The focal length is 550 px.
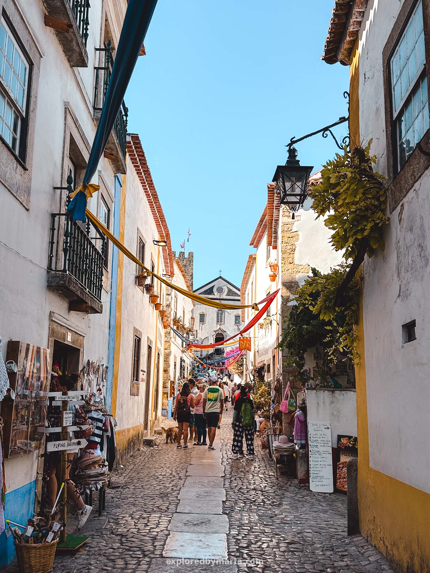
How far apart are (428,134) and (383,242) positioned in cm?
132

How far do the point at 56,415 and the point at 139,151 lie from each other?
7.92m

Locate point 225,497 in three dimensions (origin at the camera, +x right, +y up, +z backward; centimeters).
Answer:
(15, -298, -773)

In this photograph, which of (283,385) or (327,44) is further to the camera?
(283,385)

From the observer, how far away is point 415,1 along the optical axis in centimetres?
443

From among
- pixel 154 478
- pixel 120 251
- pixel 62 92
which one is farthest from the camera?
pixel 120 251

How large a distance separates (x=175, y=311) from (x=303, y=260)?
1258 centimetres

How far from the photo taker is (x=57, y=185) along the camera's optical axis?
655cm

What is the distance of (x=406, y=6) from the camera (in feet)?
15.2

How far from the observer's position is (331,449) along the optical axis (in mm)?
8719

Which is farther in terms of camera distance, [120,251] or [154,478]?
[120,251]

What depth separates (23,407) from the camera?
5008 millimetres

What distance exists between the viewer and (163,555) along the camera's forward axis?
504 centimetres

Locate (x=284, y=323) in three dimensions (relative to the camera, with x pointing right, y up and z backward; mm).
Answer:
(1528, -799, -11977)

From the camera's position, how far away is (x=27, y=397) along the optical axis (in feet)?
16.8

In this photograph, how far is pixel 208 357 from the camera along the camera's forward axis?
61.0 metres

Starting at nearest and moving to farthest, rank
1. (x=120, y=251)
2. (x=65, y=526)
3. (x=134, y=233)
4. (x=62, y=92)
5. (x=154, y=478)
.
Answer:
(x=65, y=526) < (x=62, y=92) < (x=154, y=478) < (x=120, y=251) < (x=134, y=233)

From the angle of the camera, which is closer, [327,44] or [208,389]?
[327,44]

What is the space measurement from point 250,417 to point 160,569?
726 centimetres

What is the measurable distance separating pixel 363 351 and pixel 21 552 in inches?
156

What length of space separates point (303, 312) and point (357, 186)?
644 centimetres

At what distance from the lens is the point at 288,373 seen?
13.7 meters

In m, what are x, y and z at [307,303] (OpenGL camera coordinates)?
(1.25, -0.23, -7.36)
